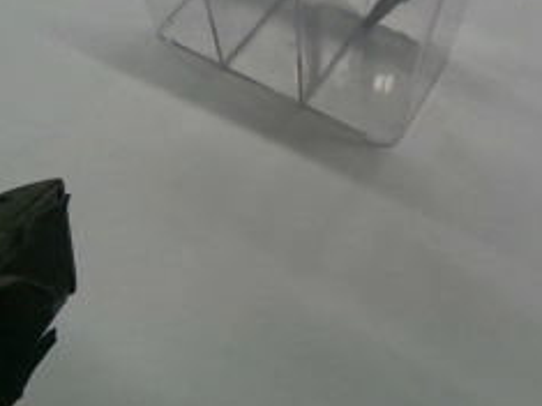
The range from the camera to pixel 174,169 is 8.1 in.
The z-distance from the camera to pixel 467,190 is 7.6 in.
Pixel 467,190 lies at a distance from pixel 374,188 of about 1.4 in.
